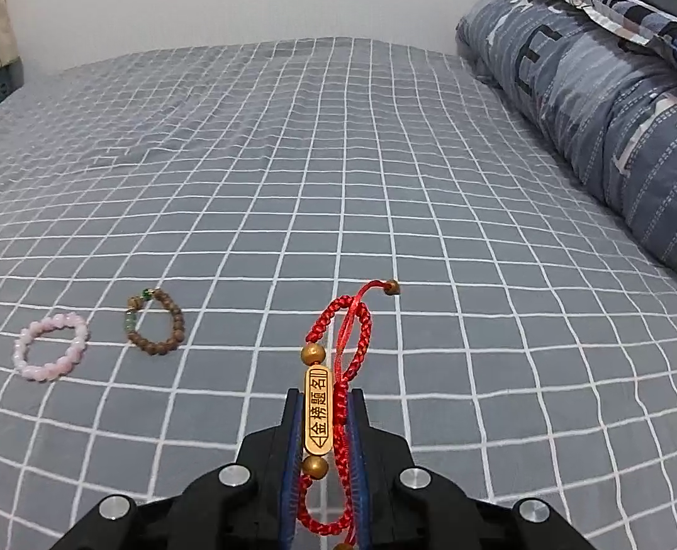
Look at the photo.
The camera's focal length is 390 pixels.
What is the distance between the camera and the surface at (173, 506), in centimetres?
6.2
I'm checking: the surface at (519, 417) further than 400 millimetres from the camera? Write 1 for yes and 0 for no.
0
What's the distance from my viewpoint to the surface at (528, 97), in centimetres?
63.0
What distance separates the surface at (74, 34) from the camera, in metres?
0.835
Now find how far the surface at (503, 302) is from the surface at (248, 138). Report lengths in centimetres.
45.0
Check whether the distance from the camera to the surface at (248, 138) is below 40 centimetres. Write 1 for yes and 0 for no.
0
